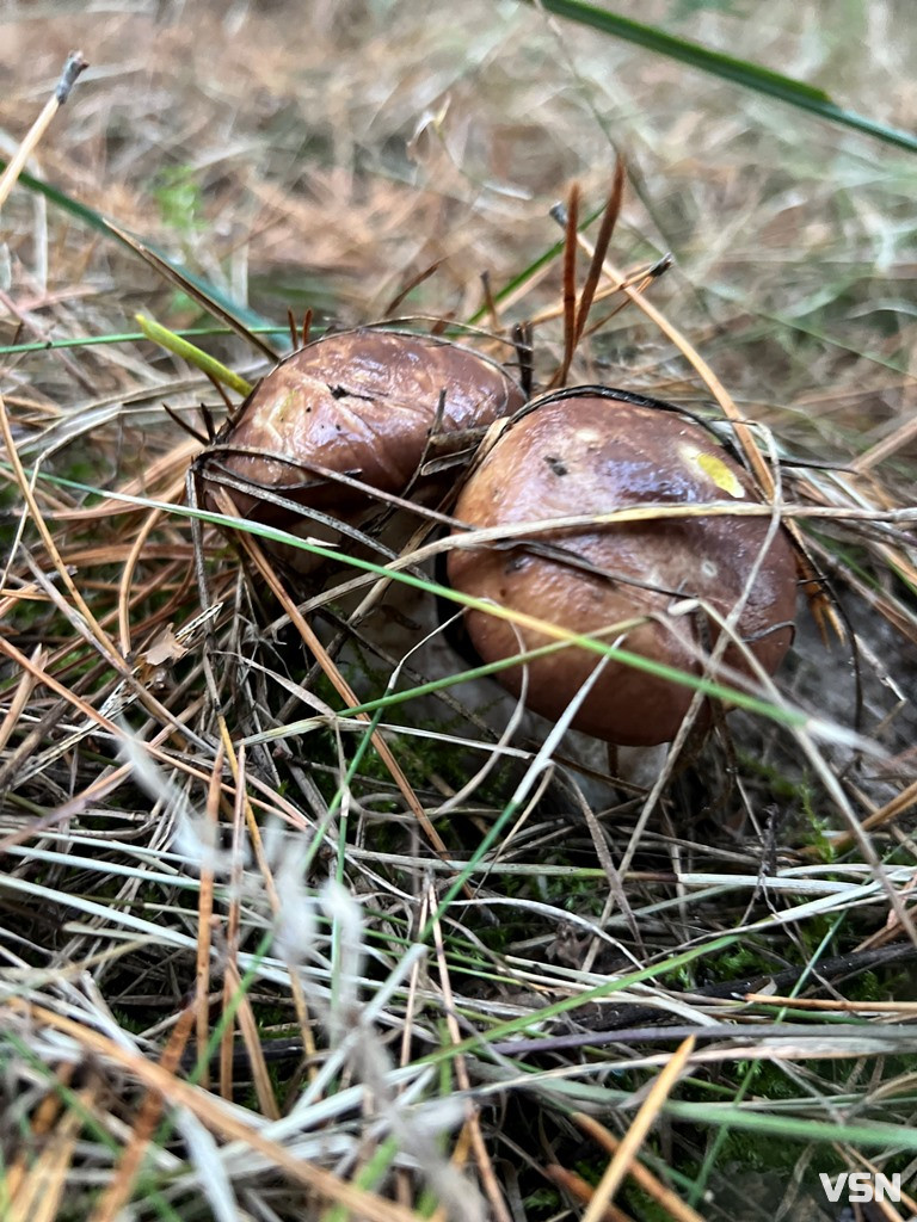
camera-to-dry grass blade at column 568, row 287 distance (inches): 6.2
width of the mushroom at column 619, row 560 in scene (inches): 1.9
true distance the mushroom at column 619, row 560 to the dry grass blade at column 568, row 287 (inches): 2.0
